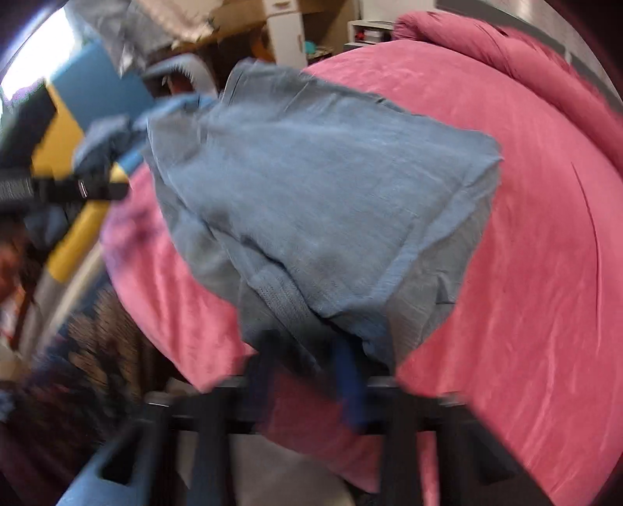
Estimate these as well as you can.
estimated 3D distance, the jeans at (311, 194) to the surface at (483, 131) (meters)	0.241
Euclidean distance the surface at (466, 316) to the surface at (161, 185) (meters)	0.253
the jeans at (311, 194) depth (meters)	0.126
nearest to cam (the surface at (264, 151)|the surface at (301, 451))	surface at (301, 451)
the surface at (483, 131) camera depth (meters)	0.183
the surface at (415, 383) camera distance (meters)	0.107
